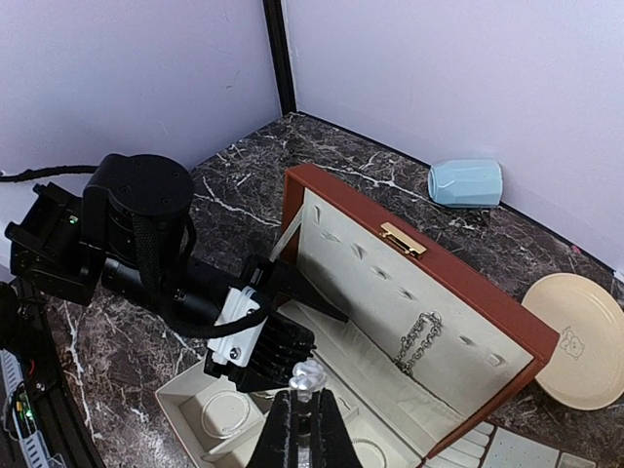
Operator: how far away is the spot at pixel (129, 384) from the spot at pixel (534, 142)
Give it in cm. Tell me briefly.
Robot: Just about 68.8 centimetres.
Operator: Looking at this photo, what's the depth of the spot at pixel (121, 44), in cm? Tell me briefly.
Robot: Close to 48.6 centimetres.
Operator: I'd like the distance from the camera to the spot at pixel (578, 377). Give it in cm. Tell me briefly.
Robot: Close to 29.6 centimetres.
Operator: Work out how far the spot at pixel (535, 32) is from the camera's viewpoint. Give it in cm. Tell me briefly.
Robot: Roughly 32.5 centimetres.
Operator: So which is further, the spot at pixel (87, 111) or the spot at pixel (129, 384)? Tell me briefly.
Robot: The spot at pixel (87, 111) sits farther back.
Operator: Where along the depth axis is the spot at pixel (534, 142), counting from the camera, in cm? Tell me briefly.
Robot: Maybe 42.5 centimetres.
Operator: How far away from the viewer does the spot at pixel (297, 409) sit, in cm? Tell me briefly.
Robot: 8.5 centimetres or so.
